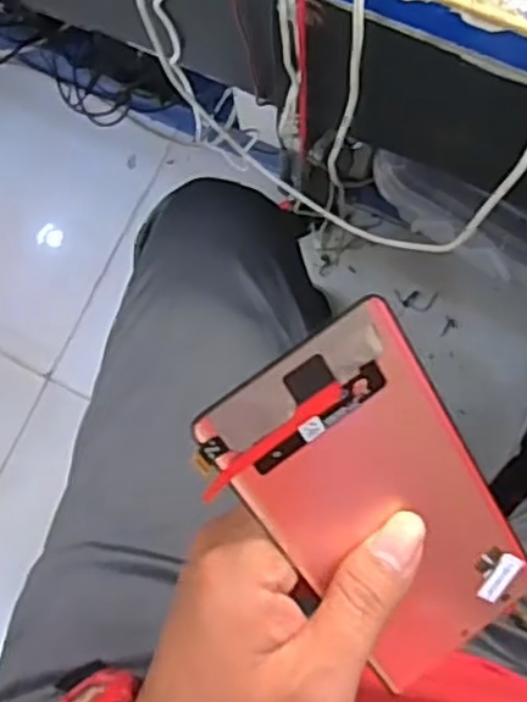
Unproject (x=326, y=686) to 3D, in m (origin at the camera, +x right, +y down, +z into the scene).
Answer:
(0.019, 0.102, 0.271)

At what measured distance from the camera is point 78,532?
0.515m

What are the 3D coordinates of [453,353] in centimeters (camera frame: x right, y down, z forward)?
(25.2, -0.1, 108.2)

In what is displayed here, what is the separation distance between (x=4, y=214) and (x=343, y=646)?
1030 millimetres

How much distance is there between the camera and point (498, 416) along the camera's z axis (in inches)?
42.17

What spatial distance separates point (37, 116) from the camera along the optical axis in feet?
3.751

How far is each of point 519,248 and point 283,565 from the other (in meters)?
0.548

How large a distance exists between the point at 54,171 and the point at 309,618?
3.239 feet

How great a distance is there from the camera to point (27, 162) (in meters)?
1.156

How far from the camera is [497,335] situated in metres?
1.069

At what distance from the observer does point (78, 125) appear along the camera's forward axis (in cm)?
113.5

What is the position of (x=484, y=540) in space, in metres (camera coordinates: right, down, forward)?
(0.083, 0.068, 0.316)

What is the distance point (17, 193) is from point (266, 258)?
720 millimetres

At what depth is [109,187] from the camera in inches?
44.37

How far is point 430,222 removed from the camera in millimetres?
753

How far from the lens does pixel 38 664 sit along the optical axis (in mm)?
501
